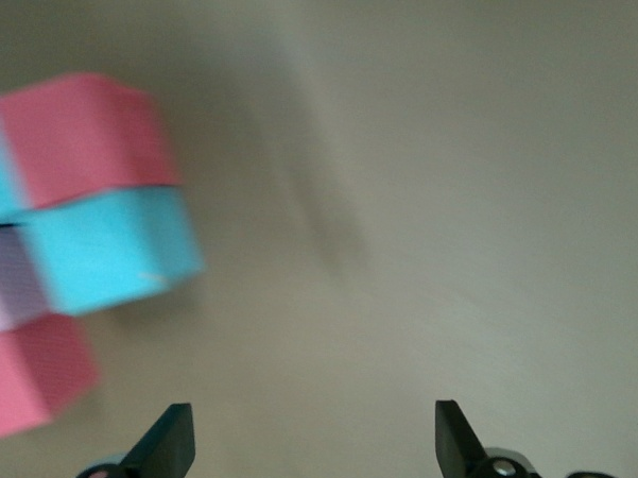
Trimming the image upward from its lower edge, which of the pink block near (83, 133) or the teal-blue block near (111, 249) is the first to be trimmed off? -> the teal-blue block
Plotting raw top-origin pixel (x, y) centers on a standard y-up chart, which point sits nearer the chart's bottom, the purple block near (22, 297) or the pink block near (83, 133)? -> the pink block
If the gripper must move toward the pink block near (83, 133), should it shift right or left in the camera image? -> left
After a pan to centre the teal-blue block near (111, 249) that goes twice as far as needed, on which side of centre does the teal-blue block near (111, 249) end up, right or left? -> right
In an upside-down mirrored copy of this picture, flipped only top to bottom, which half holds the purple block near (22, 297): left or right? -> left
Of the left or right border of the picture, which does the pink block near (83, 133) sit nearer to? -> left
